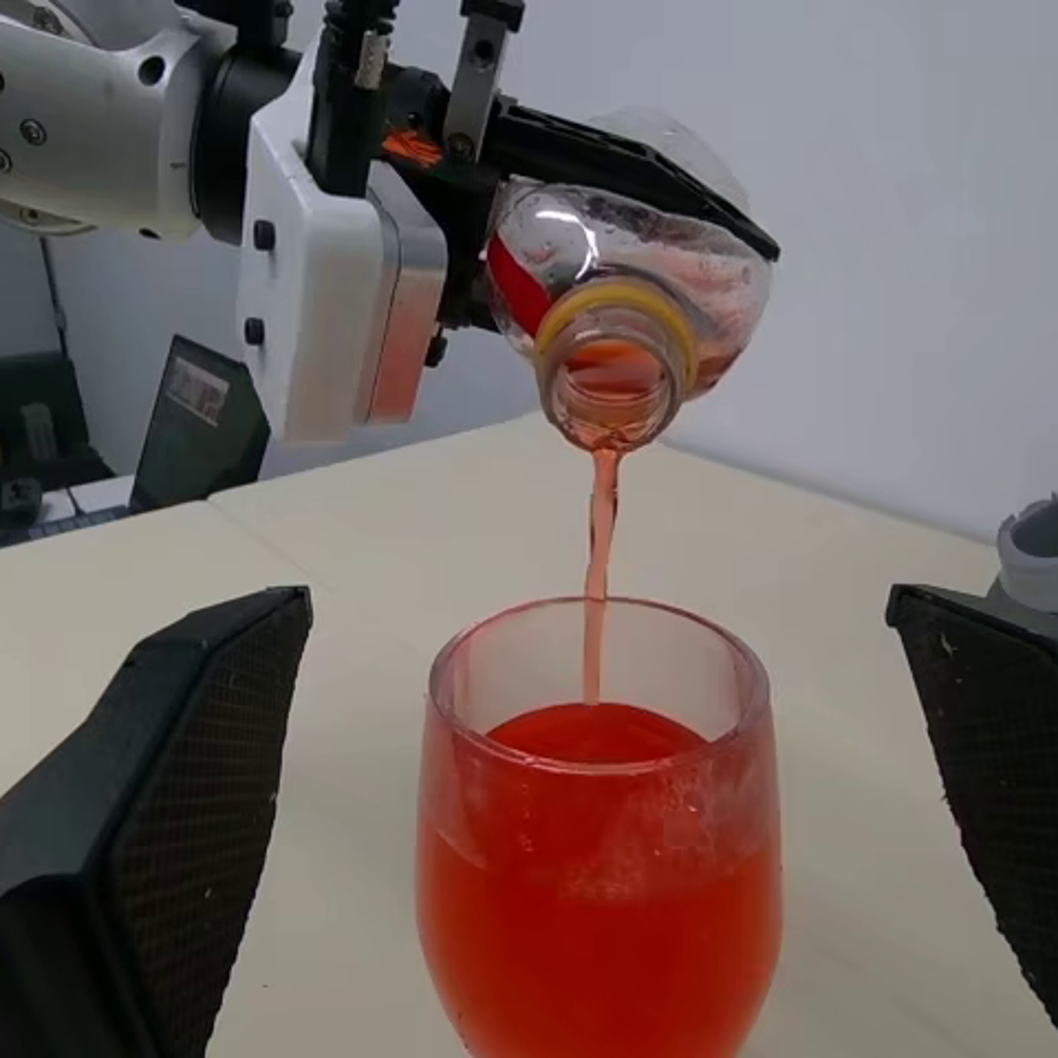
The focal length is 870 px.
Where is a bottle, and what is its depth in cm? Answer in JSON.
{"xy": [633, 303], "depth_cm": 17.4}
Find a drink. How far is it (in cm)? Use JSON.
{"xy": [583, 935], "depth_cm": 14.6}
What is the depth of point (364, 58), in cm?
15.0
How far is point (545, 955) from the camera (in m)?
0.148
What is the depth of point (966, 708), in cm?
8.8
